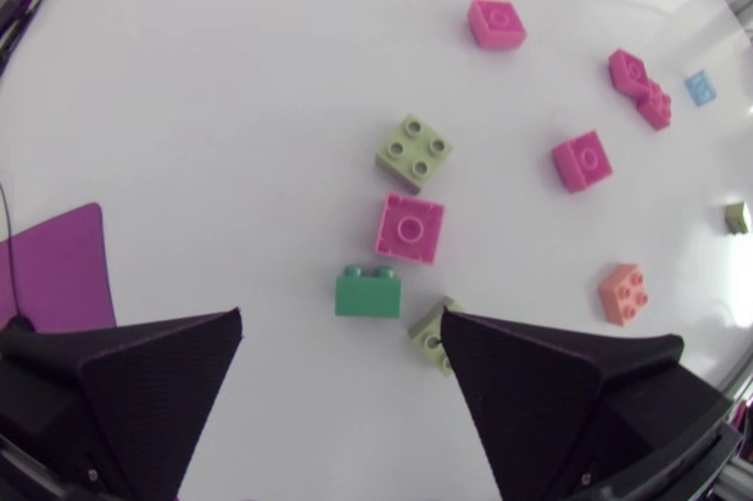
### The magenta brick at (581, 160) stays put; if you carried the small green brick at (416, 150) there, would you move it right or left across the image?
right

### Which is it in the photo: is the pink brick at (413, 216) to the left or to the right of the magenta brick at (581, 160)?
left

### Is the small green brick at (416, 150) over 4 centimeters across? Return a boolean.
false

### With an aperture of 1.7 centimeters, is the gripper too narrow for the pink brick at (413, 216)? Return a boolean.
true

